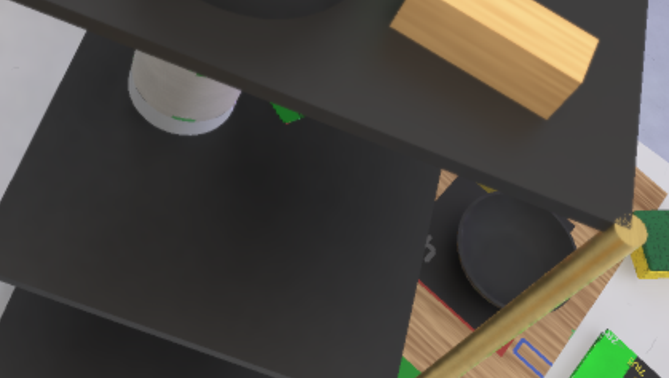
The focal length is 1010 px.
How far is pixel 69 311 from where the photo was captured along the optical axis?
28.93 inches

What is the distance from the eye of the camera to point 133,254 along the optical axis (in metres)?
0.524

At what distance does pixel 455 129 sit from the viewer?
333mm

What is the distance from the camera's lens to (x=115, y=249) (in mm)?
522

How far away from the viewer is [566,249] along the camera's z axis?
2.869ft

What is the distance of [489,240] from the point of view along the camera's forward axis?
0.879 metres
